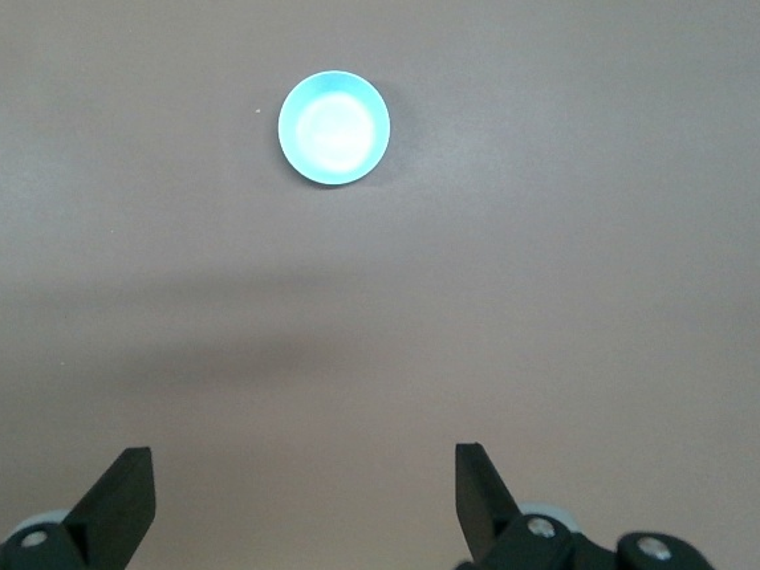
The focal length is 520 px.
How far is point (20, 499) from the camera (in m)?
0.647
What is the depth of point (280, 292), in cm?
61.4
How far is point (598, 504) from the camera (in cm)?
63.7
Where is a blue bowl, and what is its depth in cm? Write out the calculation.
Pixel: (333, 115)
Edge pixels: (334, 70), (334, 184)
Span in the image = 184 - 70 = 114 px
Physical span: about 12.5 cm
Depth = focal length * physical span / span in the image = 520 * 12.5 / 114 = 57.0 cm
